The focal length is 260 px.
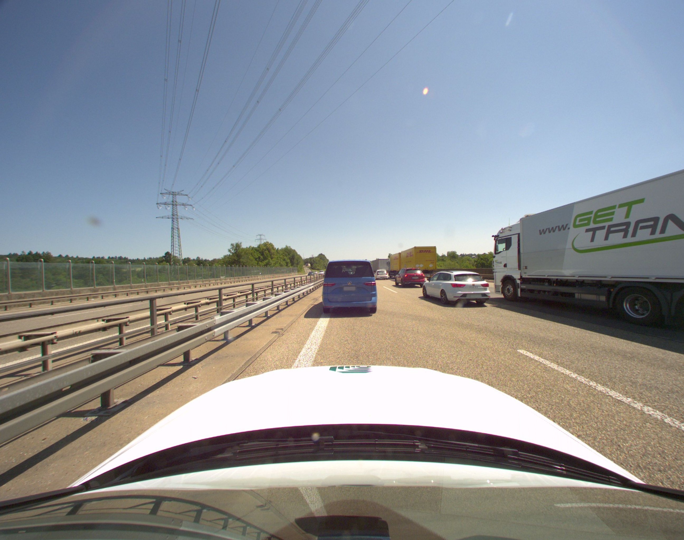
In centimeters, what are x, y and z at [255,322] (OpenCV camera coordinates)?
(-249, 145, 694)

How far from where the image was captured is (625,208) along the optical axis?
6.86m

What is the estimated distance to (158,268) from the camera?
107ft

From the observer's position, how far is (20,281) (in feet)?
61.9

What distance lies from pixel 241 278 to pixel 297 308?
172 feet

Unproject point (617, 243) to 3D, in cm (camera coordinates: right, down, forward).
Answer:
(747, -67, 706)

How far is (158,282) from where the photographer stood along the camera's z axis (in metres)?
32.5

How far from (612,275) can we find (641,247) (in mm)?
993

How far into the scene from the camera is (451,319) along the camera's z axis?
7508 millimetres

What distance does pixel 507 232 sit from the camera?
12.0 meters

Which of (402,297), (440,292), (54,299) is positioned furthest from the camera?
(54,299)

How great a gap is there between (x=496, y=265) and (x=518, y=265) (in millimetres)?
1696

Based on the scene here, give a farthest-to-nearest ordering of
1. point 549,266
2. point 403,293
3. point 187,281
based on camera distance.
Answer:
point 187,281, point 403,293, point 549,266

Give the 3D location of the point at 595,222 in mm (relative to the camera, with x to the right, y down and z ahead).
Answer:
(7471, -1361, 7696)

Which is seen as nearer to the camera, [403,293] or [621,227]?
[621,227]

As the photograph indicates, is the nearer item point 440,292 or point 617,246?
point 617,246

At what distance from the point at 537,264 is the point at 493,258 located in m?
3.09

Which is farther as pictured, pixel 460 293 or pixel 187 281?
pixel 187 281

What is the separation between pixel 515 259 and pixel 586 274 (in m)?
3.48

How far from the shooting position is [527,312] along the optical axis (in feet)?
28.7

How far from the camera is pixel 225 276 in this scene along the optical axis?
165ft

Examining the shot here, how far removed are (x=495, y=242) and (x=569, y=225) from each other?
4471mm

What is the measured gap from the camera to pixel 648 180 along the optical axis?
6.30m
